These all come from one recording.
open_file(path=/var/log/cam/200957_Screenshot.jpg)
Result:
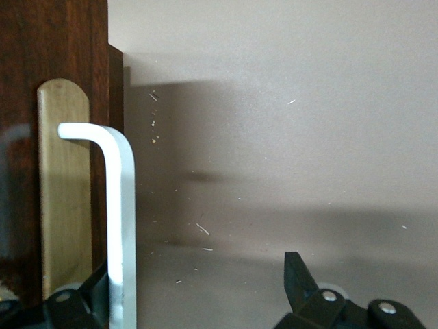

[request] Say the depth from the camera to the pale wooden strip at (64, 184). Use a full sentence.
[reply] The estimated depth of the pale wooden strip at (64, 184) from the camera is 13.6 centimetres.
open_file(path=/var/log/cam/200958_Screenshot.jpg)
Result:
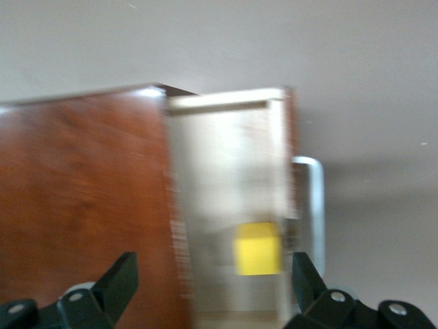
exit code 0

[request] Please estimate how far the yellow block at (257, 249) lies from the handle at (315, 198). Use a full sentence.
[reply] The straight-line distance between the yellow block at (257, 249) and the handle at (315, 198) is 22.2 centimetres.
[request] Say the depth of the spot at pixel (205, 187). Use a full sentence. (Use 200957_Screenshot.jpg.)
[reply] The range from the camera to the spot at pixel (205, 187) is 26.6 centimetres.
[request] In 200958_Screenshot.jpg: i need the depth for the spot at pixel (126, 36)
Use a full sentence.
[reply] The camera sees the spot at pixel (126, 36) at a depth of 45.2 centimetres.
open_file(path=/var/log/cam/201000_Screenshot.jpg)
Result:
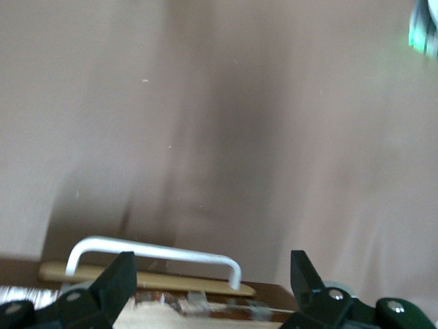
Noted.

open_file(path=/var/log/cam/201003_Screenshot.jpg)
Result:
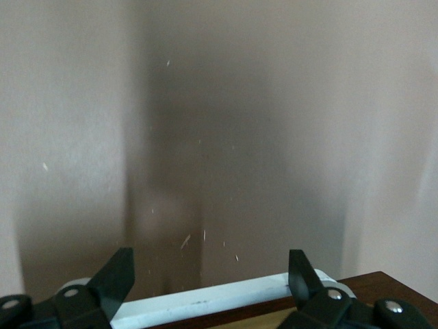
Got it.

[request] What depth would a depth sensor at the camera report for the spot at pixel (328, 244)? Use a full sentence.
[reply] From the viewpoint of this photo, the spot at pixel (328, 244) is 34.2 centimetres away.
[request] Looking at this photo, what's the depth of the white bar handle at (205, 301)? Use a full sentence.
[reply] From where the picture was taken, the white bar handle at (205, 301) is about 13.7 centimetres away.
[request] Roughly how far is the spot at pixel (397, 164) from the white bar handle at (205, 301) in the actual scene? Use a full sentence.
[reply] The segment joining the spot at pixel (397, 164) and the white bar handle at (205, 301) has a length of 33.7 centimetres.
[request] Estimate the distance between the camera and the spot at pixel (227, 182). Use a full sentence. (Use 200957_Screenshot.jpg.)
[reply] The distance from the camera to the spot at pixel (227, 182) comes out to 25.9 centimetres.
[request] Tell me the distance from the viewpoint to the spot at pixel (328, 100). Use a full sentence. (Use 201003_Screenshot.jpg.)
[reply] The spot at pixel (328, 100) appears at a camera distance of 30.8 centimetres.
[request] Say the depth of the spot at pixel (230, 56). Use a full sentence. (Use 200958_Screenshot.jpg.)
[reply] The camera is separated from the spot at pixel (230, 56) by 43.7 centimetres.
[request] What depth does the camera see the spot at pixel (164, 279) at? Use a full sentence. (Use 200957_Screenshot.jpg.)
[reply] The spot at pixel (164, 279) is at a depth of 28.5 centimetres.
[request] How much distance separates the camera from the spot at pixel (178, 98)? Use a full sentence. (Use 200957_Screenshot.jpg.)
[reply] The camera is separated from the spot at pixel (178, 98) by 26.6 centimetres.
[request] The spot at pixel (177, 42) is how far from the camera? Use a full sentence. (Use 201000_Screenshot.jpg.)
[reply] In camera coordinates, the spot at pixel (177, 42) has a depth of 40.2 centimetres.
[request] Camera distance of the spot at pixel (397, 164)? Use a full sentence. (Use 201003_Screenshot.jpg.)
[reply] The spot at pixel (397, 164) has a depth from the camera of 35.4 centimetres.
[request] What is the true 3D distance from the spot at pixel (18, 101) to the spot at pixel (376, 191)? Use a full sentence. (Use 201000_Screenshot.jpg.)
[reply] Between the spot at pixel (18, 101) and the spot at pixel (376, 191), the distance is 61.0 centimetres.
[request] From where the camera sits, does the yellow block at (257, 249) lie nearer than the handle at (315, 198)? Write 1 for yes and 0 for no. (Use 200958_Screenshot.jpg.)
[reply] 1
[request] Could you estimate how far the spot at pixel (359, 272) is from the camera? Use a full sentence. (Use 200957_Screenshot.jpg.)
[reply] The range from the camera to the spot at pixel (359, 272) is 23.4 centimetres.
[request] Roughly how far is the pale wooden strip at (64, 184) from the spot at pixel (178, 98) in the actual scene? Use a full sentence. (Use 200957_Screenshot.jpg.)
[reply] The 3D distance between the pale wooden strip at (64, 184) and the spot at pixel (178, 98) comes to 15.7 centimetres.
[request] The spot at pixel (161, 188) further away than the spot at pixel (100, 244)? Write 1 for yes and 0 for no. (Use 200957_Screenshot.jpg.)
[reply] 1
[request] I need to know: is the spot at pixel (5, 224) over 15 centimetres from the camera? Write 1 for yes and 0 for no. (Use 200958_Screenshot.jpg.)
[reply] 1
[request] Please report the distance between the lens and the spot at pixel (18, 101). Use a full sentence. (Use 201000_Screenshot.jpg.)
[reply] In camera coordinates, the spot at pixel (18, 101) has a depth of 34.4 centimetres.
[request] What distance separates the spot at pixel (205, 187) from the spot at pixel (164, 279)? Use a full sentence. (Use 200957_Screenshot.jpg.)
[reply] The spot at pixel (164, 279) lies at a distance from the spot at pixel (205, 187) of about 11.2 centimetres.
